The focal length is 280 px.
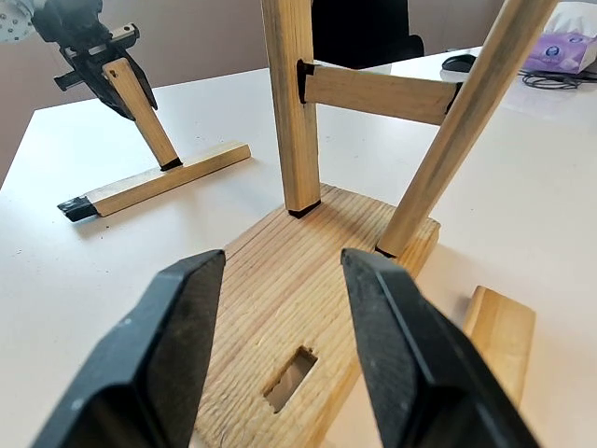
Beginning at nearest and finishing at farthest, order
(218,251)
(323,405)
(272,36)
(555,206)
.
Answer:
(218,251)
(323,405)
(272,36)
(555,206)

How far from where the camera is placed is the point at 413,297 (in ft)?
0.225

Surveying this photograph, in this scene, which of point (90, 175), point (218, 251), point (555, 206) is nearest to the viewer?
point (218, 251)

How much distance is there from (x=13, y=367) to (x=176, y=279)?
213 millimetres

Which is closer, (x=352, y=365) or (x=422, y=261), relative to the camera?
(x=352, y=365)

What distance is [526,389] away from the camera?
16.3 centimetres

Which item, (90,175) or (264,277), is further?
(90,175)

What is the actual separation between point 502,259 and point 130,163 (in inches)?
17.98

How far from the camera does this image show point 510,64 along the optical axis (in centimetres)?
13.2

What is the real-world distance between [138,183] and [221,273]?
281 millimetres

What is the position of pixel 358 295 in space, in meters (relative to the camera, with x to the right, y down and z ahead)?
(0.020, 0.017, 0.087)

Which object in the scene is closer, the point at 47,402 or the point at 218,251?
the point at 218,251

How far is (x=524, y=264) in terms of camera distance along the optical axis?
228 millimetres

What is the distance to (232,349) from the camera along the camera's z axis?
0.166 m

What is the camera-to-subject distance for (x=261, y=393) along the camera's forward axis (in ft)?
0.485

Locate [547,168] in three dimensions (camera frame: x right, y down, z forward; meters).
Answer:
(0.294, -0.083, 0.328)

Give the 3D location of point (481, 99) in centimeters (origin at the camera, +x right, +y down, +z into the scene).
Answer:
(9.5, -7.1, 14.3)

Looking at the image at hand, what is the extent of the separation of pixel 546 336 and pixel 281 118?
0.235 metres

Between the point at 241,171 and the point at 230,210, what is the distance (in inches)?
3.34

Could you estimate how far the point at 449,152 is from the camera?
0.531ft

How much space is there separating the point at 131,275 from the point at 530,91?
0.711 metres

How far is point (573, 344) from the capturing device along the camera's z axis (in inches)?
7.02

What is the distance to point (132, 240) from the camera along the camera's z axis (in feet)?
0.920
